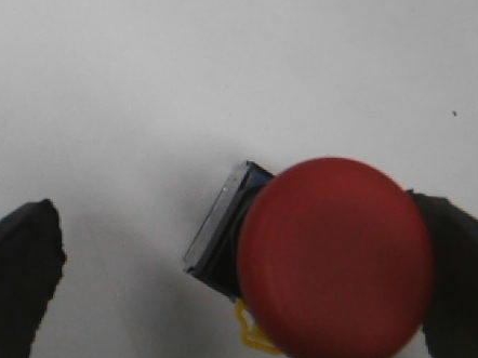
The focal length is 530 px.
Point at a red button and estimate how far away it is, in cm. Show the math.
Position in the image: (333, 262)
Opposite edges: (237, 264), (432, 264)
Span in pixels = 432 - 237 = 195 px
True span: about 3.8 cm
Depth = focal length * true span / span in pixels = 530 * 3.8 / 195 = 10.3 cm
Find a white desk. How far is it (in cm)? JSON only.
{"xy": [153, 16], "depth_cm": 17.9}
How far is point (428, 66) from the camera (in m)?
0.198
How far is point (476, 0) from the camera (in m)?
0.208
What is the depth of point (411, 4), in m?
0.201
